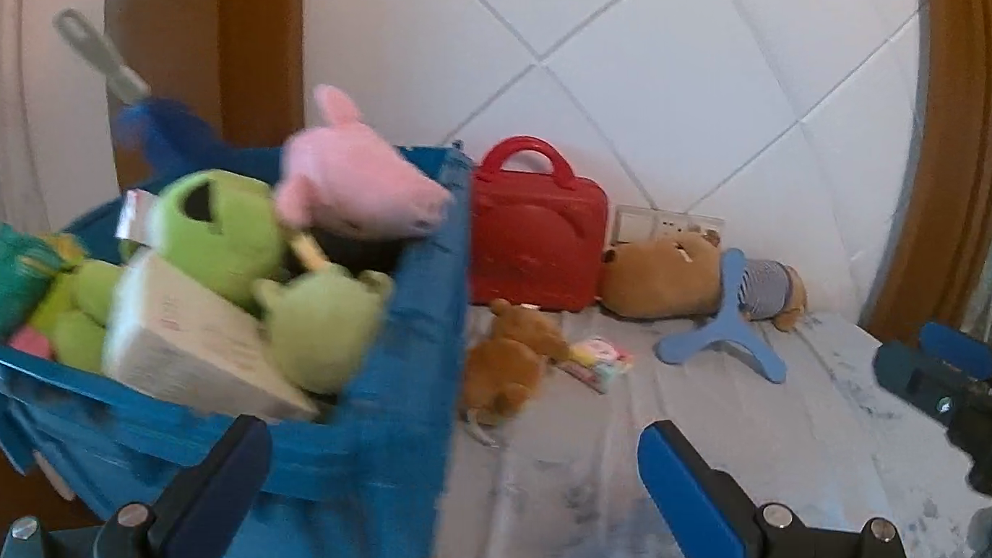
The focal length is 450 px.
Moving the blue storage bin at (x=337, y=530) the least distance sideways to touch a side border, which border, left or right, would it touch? Left.
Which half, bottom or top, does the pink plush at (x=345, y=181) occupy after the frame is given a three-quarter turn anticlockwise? Top.
